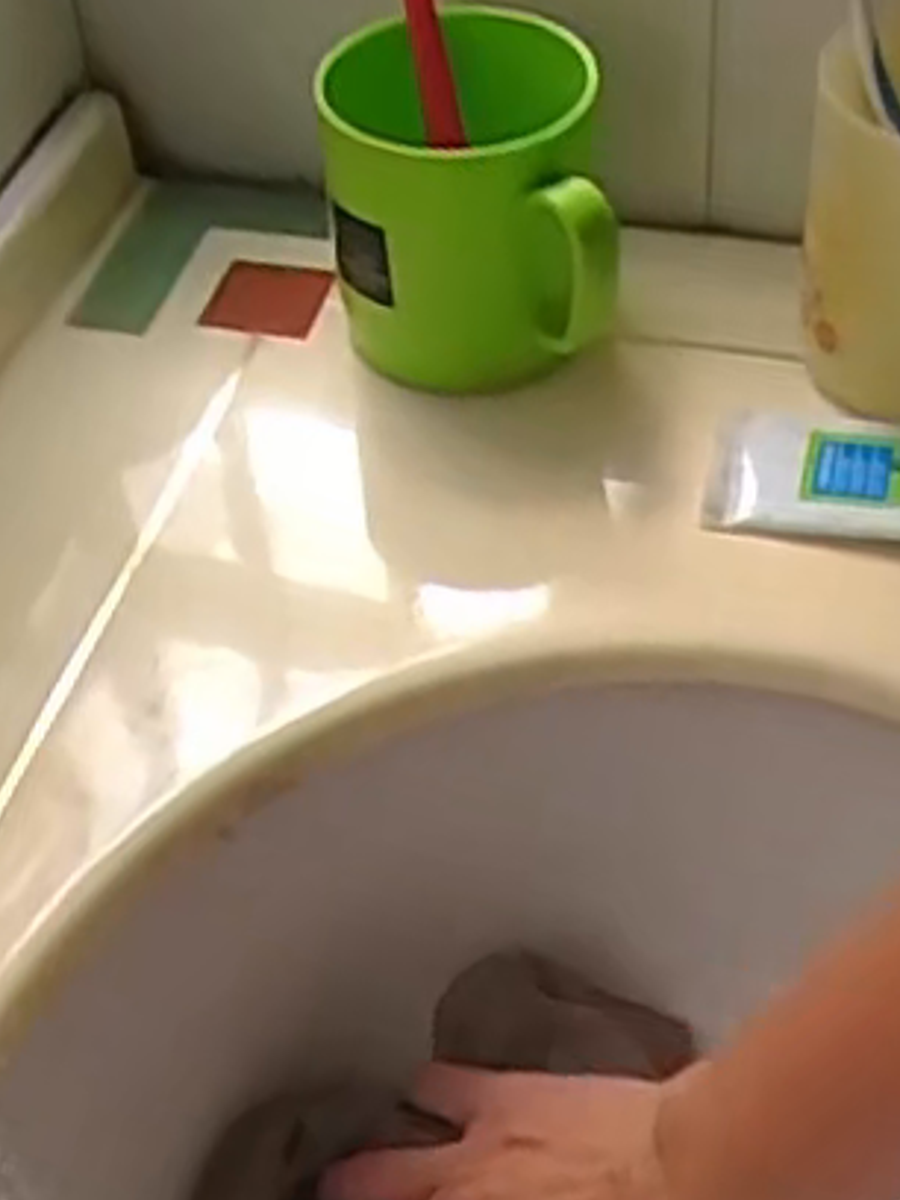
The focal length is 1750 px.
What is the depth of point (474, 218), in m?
0.510
